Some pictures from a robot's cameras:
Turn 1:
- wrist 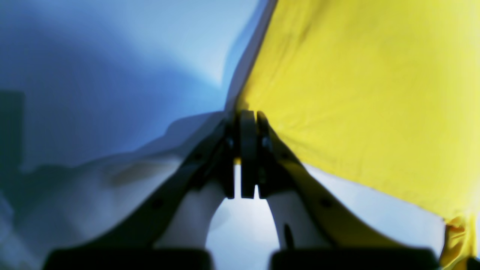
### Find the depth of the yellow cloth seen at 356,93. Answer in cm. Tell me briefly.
It's 15.3 cm away.

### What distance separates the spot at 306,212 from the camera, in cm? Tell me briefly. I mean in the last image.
6.0 cm or so.

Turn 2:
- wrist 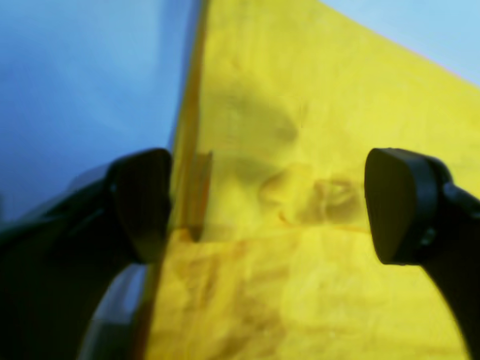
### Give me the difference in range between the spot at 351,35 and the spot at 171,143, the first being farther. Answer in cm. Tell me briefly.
by 2.4 cm

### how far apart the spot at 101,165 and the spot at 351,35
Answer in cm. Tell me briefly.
It's about 13.9 cm.

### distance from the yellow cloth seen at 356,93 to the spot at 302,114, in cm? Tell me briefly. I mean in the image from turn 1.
It's about 4.7 cm.

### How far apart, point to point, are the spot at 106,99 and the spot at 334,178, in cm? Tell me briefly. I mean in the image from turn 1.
17.3 cm or so.

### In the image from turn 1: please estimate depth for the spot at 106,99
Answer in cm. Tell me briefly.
Maybe 10.0 cm.

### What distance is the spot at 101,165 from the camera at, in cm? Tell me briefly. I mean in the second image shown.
Somewhere near 11.4 cm.

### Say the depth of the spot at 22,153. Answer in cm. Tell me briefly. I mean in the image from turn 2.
10.9 cm from the camera.

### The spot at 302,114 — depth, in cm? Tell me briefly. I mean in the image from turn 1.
I'd say 14.5 cm.

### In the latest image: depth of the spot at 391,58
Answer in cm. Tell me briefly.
Depth: 14.9 cm.

